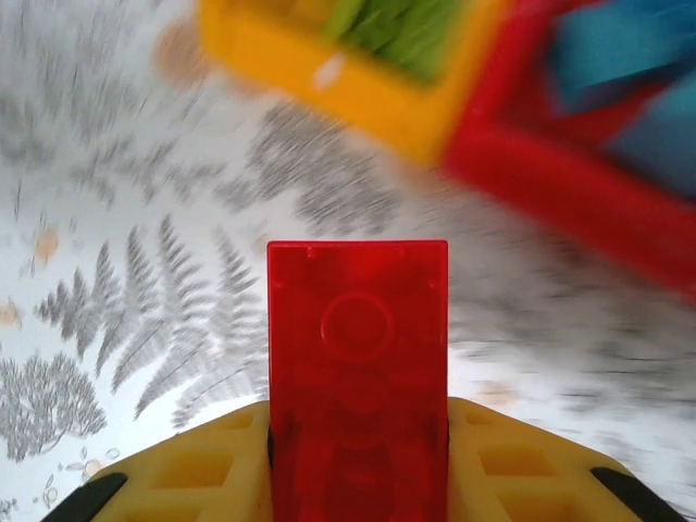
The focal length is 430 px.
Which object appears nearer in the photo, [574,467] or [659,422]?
[574,467]

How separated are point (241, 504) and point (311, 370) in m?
0.023

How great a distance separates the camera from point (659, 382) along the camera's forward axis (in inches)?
6.90

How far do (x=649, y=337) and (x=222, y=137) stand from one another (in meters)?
0.220

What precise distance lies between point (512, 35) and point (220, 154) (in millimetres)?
149

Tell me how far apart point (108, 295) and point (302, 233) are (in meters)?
0.109

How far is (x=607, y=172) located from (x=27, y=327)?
28.3 centimetres

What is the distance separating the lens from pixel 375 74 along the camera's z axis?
0.163 metres

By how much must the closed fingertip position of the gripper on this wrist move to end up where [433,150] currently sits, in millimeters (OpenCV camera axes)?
(31, -79, 73)

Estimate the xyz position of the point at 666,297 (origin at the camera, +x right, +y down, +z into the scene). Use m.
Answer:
(0.134, 0.016, 0.178)

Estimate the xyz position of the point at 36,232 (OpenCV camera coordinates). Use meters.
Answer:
(-0.174, -0.016, 0.232)

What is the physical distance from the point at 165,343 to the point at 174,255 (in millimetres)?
45

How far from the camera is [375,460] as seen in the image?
0.235ft

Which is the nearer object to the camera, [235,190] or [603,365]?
[603,365]

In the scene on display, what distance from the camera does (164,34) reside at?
232 mm

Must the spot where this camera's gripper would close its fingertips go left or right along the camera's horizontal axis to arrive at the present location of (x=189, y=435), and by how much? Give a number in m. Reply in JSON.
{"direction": "left", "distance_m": 0.030}

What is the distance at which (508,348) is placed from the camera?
0.186m

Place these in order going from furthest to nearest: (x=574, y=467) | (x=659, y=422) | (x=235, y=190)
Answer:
(x=235, y=190) > (x=659, y=422) > (x=574, y=467)

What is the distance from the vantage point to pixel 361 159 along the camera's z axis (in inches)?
8.13

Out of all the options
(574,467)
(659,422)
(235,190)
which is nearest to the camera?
(574,467)

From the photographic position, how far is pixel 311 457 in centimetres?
7.4

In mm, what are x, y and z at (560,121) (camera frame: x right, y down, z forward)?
(94, -63, 189)

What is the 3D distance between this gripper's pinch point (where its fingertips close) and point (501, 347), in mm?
114

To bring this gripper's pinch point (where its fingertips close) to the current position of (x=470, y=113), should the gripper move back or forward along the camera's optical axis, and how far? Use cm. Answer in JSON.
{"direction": "forward", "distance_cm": 5.6}

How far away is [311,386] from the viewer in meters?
0.073

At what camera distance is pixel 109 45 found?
0.238 m
